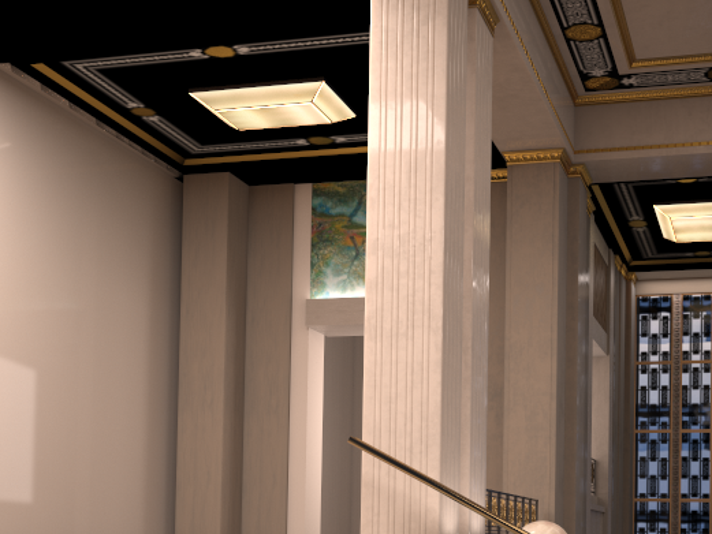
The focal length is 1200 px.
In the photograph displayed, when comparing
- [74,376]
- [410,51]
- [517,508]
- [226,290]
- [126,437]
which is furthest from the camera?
[226,290]

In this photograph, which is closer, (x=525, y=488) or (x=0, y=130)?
(x=0, y=130)

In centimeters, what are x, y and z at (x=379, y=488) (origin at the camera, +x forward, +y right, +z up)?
(1015, 19, -187)

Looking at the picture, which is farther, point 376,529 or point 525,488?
point 525,488

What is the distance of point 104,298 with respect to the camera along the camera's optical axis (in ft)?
52.8

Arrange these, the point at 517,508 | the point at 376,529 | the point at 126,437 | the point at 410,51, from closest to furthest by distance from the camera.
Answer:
the point at 376,529 < the point at 410,51 < the point at 517,508 < the point at 126,437

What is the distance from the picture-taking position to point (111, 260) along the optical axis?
644 inches

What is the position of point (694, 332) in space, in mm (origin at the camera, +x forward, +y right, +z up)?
(23062, 6532, -1214)

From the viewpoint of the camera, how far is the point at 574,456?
16.0m

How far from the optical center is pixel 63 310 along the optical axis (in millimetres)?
15179

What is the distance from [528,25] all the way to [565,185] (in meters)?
3.36

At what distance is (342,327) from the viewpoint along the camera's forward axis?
17.6 metres

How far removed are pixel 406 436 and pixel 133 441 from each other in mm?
7243

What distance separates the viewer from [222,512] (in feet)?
55.1

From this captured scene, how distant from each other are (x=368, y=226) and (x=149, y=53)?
15.4 ft

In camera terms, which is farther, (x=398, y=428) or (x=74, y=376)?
(x=74, y=376)

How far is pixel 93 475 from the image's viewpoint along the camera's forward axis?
15.5 m

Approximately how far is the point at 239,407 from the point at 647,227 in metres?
7.68

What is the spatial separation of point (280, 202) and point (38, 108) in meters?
4.19

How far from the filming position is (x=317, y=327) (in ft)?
58.0

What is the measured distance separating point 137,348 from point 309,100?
4340 mm

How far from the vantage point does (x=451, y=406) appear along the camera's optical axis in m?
10.5

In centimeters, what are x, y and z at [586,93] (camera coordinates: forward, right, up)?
(1681, 313, 231)
